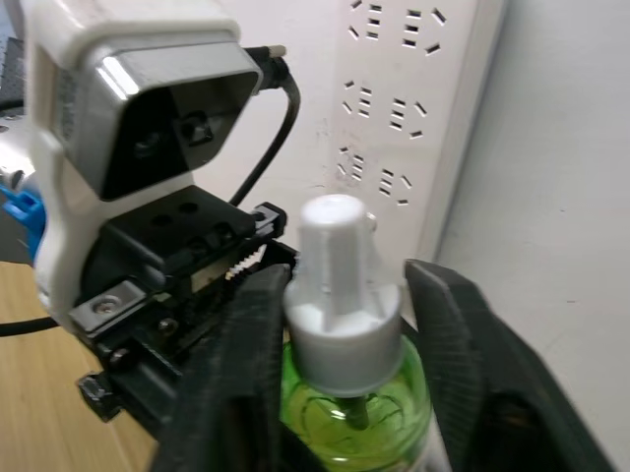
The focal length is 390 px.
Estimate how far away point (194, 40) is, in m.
0.091
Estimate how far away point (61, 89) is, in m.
0.086
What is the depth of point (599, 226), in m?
0.228
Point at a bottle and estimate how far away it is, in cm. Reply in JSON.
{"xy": [355, 392], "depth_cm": 8.7}
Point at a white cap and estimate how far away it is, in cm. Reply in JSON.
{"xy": [342, 300], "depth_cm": 8.1}
